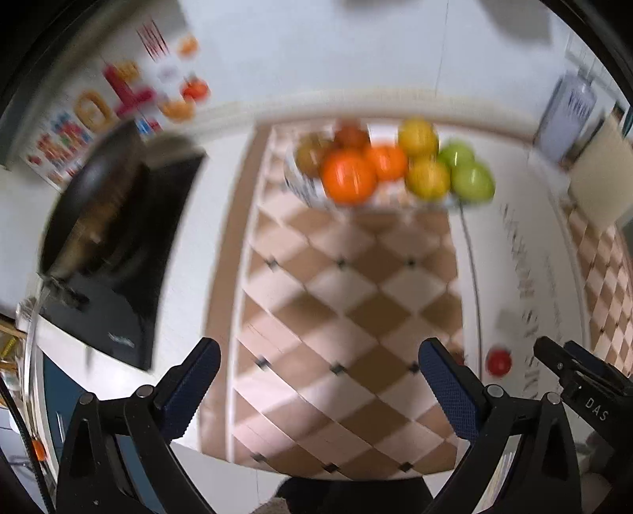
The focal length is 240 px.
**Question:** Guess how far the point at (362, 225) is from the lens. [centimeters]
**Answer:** 29.8

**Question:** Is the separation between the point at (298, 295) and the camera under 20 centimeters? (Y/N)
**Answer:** N

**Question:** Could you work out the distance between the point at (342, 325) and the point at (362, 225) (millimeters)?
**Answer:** 126

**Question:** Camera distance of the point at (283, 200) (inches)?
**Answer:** 12.9

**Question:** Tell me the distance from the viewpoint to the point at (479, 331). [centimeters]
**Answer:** 23.2

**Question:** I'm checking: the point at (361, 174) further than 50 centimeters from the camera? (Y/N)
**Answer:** N

